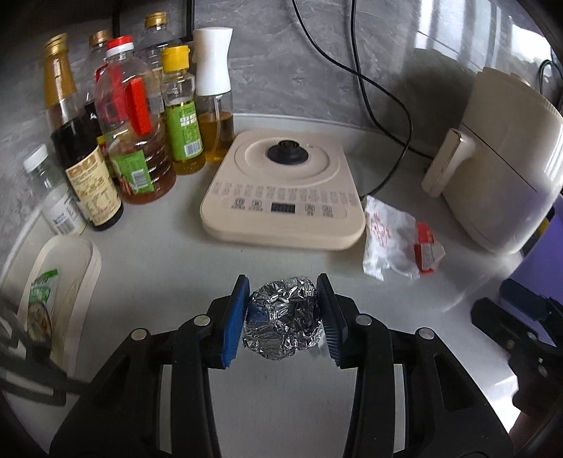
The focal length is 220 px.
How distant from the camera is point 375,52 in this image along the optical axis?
0.231m

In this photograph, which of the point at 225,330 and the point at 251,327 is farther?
the point at 251,327

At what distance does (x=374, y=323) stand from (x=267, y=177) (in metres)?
0.205

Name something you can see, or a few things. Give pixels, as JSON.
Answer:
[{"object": "cream plastic air fryer", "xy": [506, 159]}]

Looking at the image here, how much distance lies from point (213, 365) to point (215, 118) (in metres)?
0.301

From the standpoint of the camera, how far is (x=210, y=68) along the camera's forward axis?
0.216m

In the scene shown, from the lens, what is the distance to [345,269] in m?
0.200

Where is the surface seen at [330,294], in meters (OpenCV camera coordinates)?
(0.024, 0.032, 0.096)

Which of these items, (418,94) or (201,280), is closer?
(201,280)

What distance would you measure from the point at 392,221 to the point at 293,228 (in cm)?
11.9

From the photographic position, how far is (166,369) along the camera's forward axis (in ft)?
0.370

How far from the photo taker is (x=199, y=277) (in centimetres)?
18.5

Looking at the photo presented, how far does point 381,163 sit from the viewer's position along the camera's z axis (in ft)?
1.135

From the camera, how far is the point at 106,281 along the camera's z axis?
0.166 metres

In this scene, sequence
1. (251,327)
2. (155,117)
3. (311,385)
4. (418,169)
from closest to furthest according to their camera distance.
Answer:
(251,327) → (311,385) → (155,117) → (418,169)

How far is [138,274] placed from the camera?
0.585ft

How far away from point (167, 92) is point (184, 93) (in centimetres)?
2.3

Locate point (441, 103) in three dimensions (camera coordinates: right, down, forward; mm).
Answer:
(296, -225, 266)
